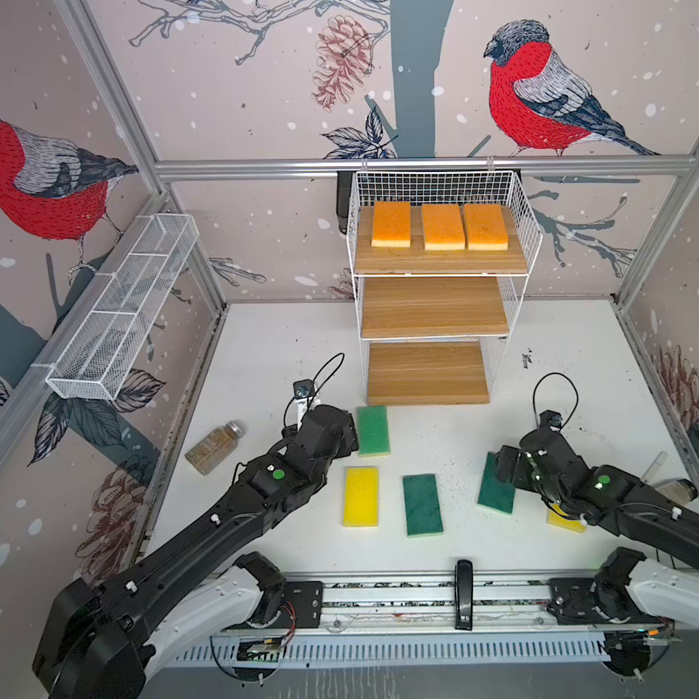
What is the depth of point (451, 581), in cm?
77.2
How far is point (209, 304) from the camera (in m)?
1.240
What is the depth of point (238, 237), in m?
1.109
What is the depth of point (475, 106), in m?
0.886
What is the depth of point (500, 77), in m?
0.844
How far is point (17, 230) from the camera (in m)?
0.641
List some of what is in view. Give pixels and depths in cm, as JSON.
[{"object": "orange sponge", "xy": [486, 229], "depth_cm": 74.7}, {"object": "bottom wooden shelf board", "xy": [399, 374], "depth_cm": 106.0}, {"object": "black handle on rail", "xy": [463, 572], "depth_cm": 75.0}]
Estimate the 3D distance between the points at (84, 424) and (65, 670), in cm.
45.5
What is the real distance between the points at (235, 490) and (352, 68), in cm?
78.7
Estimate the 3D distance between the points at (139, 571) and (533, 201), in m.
1.021
